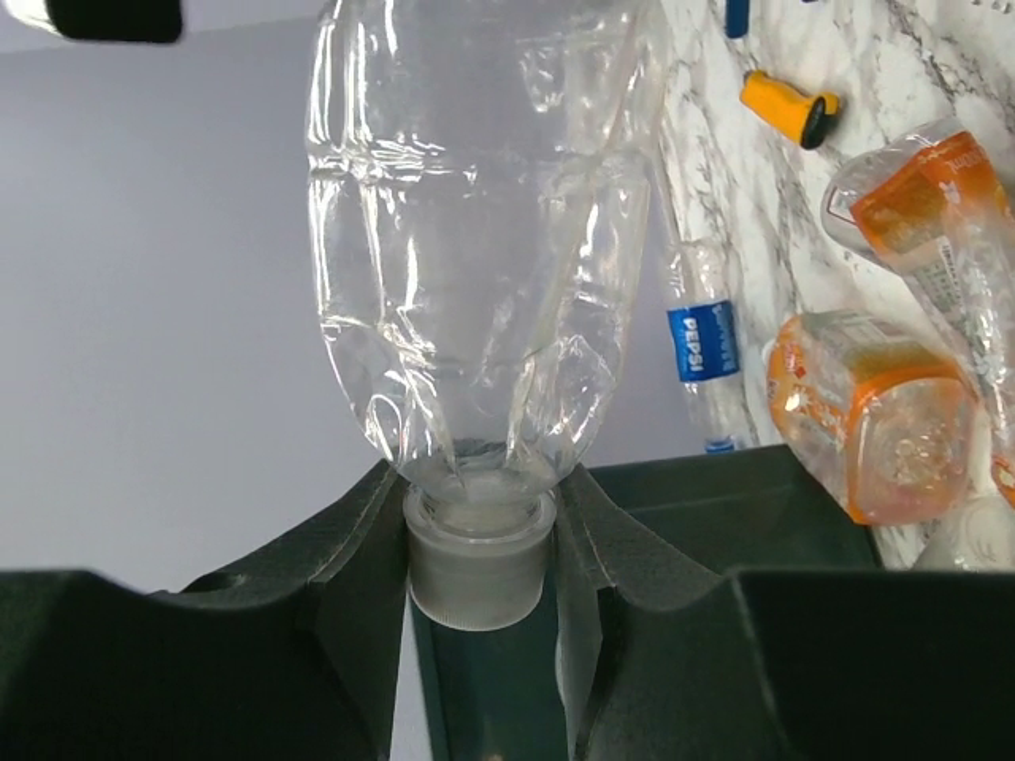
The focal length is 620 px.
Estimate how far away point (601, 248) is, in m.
0.101
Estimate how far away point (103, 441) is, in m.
0.718
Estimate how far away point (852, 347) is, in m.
0.372
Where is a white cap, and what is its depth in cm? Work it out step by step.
Position in the image: (473, 585)
Edges: (409, 559), (545, 564)
Apparent span = sqrt((545 - 409)^2 + (564 - 559)^2) = 136 px
True span ≈ 2.6 cm
Distance = focal length * true span / apparent span = 620 * 2.6 / 136 = 11.9 cm
